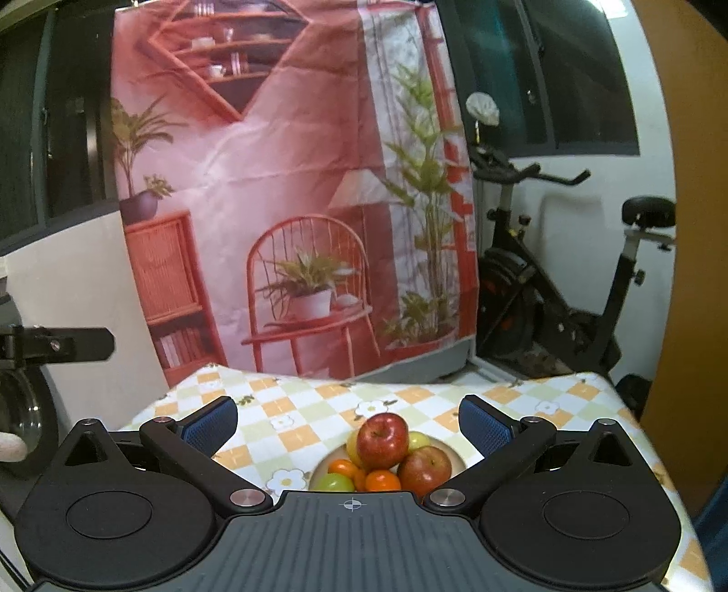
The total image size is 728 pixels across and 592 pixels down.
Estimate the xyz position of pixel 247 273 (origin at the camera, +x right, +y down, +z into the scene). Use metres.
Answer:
(-0.305, -0.140, 0.990)

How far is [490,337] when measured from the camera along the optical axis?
4.791 feet

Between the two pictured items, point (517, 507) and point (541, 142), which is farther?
point (541, 142)

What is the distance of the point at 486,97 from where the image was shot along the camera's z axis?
4.642ft

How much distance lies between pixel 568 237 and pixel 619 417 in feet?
3.636

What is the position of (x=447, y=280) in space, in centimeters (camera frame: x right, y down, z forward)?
(38.8, -15.4, 129.7)

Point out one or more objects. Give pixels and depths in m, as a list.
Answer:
- checked bench (310,410): 0.587 m
- green fruit (335,483): 0.353 m
- red apple (382,439): 0.351 m
- plate (455,457): 0.389 m

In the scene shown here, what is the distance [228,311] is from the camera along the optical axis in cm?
99.5

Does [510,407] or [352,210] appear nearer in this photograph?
[510,407]

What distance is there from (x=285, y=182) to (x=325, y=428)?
74.8 cm

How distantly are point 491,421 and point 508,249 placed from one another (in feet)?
4.484

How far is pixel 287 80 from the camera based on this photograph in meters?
0.861

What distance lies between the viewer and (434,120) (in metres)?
1.095

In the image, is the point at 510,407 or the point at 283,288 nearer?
the point at 510,407

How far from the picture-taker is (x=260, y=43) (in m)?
0.782

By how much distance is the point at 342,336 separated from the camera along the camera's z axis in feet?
3.862

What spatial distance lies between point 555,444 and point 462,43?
2.249 meters

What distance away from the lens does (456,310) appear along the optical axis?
1.351 metres
